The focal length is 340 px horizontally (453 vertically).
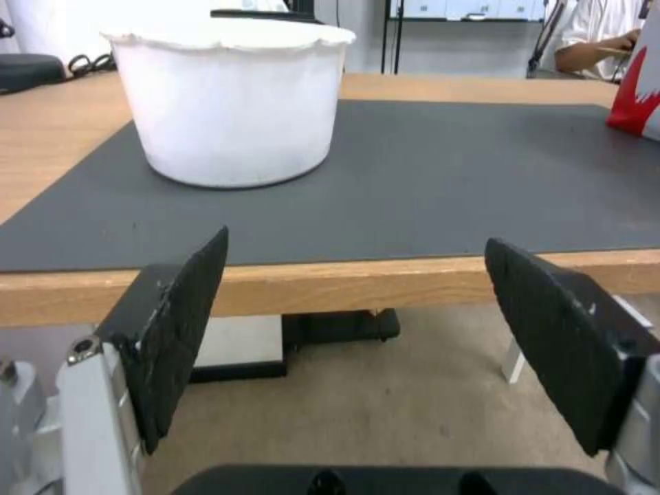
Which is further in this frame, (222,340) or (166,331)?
(222,340)

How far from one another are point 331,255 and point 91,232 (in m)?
0.18

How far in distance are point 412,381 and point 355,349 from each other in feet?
0.74

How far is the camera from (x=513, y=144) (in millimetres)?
440

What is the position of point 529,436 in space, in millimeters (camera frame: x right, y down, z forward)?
(628, 446, 1038)

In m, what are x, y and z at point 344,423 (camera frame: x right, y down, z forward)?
(0.045, 0.412, 1.046)

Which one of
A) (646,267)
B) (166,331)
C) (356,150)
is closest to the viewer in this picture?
(166,331)

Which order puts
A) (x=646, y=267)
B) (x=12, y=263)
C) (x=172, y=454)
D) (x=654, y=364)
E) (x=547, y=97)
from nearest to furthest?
(x=654, y=364), (x=12, y=263), (x=646, y=267), (x=547, y=97), (x=172, y=454)

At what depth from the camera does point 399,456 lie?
98.3 centimetres

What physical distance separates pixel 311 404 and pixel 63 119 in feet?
2.87

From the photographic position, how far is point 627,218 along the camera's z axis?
0.31 m

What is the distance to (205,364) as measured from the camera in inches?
44.89

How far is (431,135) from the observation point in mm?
454

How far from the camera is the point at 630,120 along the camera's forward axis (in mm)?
490

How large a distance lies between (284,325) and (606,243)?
3.544ft

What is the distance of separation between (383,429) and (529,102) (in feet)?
2.56

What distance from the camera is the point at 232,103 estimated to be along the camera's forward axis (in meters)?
0.26

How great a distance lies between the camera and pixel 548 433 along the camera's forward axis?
1049 millimetres

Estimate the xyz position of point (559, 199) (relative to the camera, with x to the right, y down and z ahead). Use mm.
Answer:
(224, -36, 323)

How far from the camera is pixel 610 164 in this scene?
40.8 centimetres

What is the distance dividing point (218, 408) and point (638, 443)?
1139 millimetres

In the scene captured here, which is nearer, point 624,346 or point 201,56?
point 624,346

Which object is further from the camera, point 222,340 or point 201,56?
point 222,340
